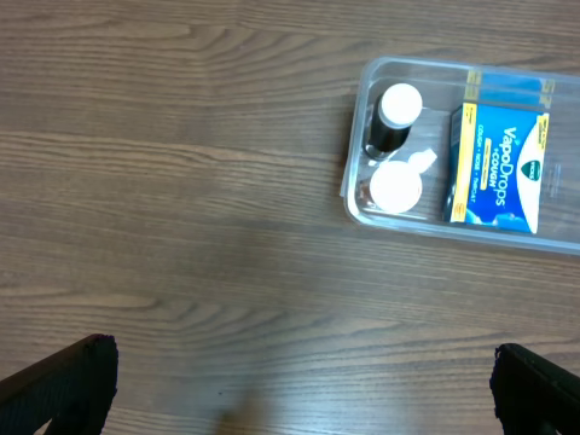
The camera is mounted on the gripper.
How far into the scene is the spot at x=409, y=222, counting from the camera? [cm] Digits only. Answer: 30
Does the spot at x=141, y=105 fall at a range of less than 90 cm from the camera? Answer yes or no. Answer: Yes.
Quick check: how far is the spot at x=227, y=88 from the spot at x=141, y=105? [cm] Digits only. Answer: 9
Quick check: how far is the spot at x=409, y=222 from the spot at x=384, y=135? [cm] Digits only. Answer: 7
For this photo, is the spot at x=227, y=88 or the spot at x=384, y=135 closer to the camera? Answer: spot at x=384, y=135
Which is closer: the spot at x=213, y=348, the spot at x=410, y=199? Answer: spot at x=410, y=199
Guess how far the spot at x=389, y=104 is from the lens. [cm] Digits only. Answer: 28
